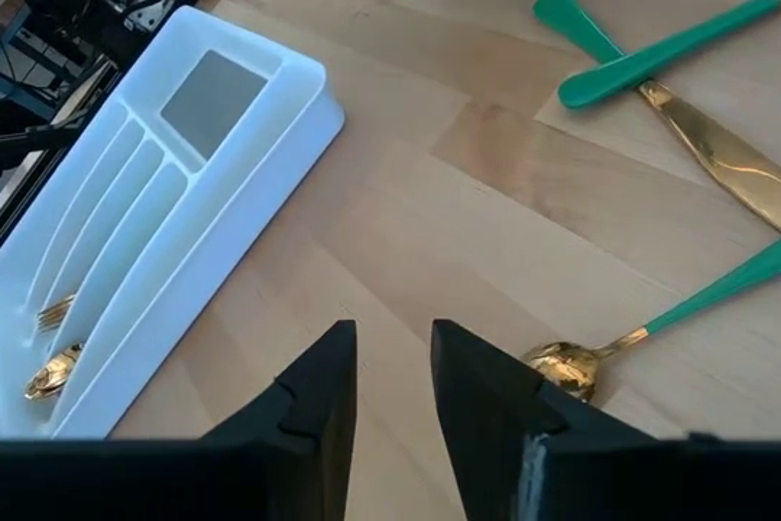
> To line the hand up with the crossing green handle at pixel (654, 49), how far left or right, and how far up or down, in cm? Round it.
15 cm right, 7 cm up
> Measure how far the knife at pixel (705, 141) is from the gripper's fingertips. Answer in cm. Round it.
~21 cm
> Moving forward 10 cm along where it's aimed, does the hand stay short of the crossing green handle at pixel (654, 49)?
Yep
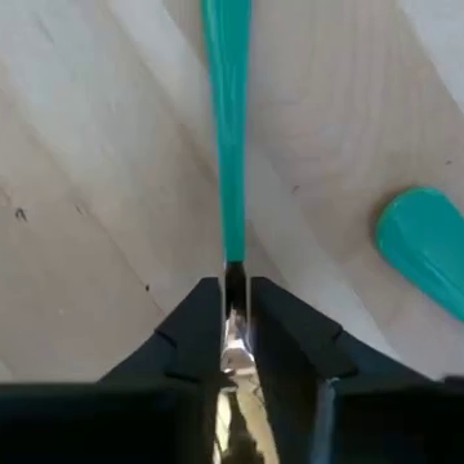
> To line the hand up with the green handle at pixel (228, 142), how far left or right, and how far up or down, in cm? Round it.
0 cm left, 4 cm up
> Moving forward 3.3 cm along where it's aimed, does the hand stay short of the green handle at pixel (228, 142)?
Nope
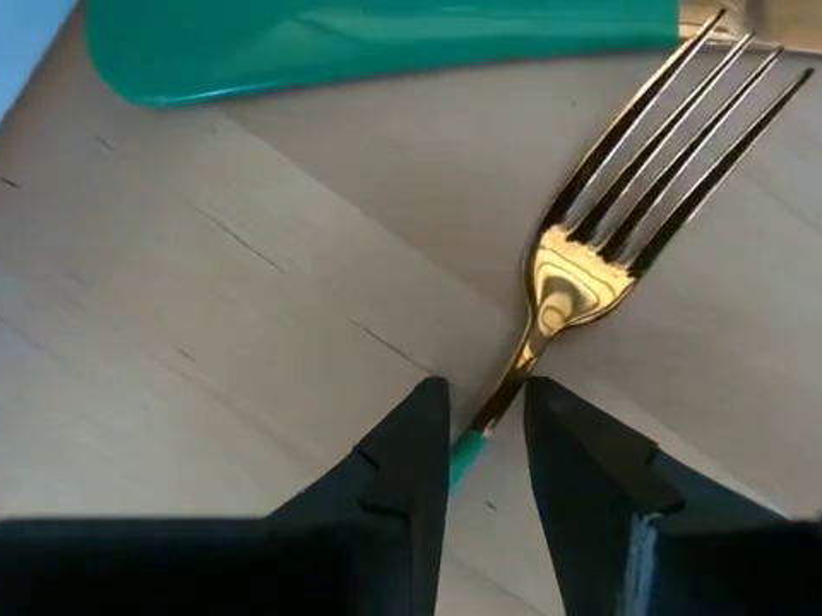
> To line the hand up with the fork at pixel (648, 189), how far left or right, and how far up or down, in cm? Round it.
3 cm right, 4 cm up
